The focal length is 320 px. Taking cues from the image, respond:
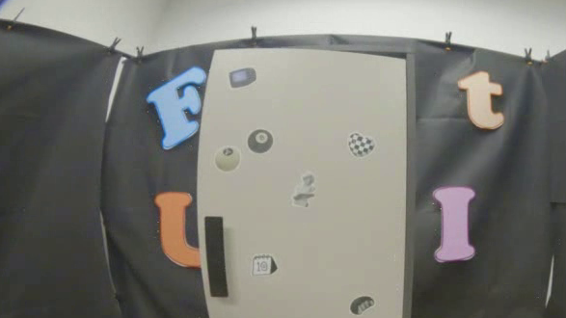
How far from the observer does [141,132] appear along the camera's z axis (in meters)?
1.189

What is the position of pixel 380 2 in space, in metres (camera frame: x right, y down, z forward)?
(0.357, -0.841, 1.229)

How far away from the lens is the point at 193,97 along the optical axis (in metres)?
1.173

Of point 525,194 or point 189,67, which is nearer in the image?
point 525,194

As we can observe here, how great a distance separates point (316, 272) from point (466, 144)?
0.874 meters

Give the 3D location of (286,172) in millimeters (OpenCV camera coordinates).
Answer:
(6, 24, 482)

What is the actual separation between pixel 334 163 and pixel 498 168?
33.19 inches

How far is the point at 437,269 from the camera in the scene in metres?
0.961

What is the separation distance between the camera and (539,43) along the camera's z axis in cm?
101.2

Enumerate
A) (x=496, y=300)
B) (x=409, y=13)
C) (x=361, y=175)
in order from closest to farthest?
1. (x=361, y=175)
2. (x=496, y=300)
3. (x=409, y=13)

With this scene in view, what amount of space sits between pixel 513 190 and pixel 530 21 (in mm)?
991

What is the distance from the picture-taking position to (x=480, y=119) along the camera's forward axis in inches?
39.99

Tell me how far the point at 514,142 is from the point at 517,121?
0.331 feet

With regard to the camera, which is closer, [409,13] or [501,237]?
[501,237]

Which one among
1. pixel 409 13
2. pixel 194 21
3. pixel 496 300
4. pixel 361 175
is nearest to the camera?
pixel 361 175

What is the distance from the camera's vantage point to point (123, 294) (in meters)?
1.067

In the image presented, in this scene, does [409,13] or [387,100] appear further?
[409,13]

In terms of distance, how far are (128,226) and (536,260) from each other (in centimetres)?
160.1

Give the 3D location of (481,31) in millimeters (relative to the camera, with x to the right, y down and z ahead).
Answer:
(782, -709, 1093)

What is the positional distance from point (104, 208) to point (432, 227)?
1274 millimetres

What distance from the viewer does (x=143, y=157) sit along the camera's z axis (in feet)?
3.811

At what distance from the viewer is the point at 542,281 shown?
0.833 metres

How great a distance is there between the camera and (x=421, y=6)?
1.180 metres
